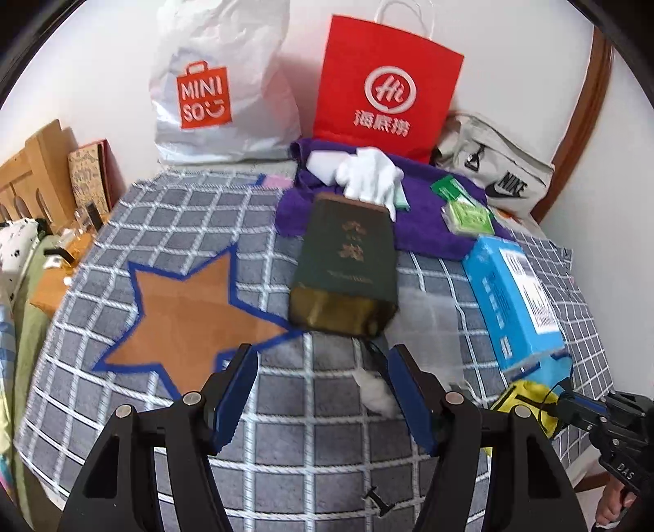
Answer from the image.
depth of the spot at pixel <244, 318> Estimated at 0.211 meters.
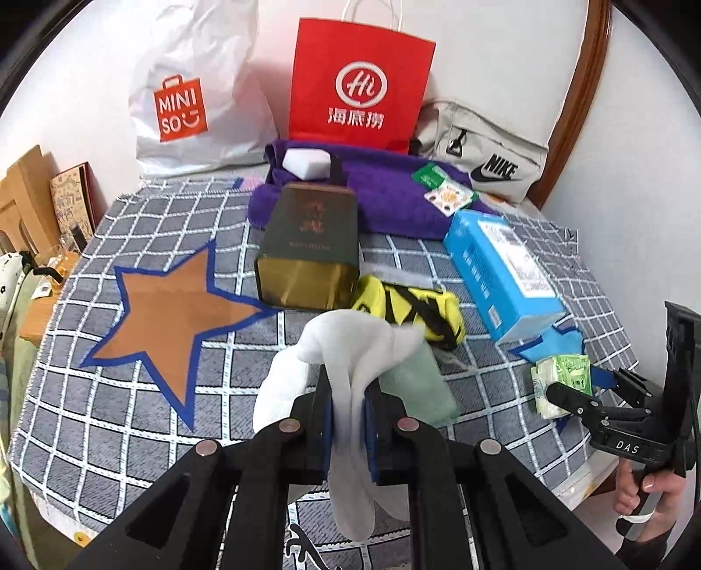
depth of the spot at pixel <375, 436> Estimated at 0.073 meters.
